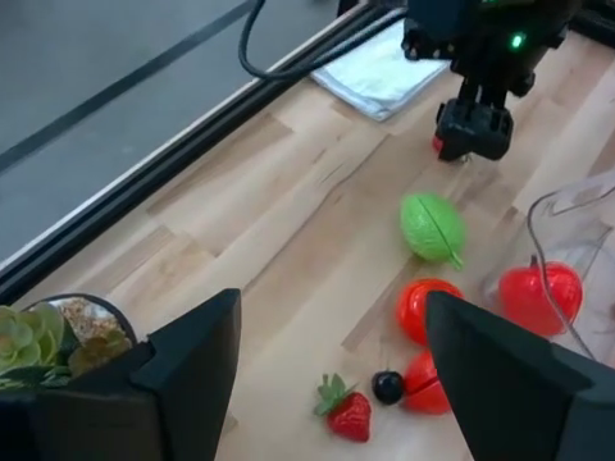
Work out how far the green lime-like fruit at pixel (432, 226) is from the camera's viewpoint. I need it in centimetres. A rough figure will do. 35 centimetres.
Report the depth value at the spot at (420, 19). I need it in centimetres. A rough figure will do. 30 centimetres.
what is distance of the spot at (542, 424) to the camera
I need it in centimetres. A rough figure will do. 6 centimetres.
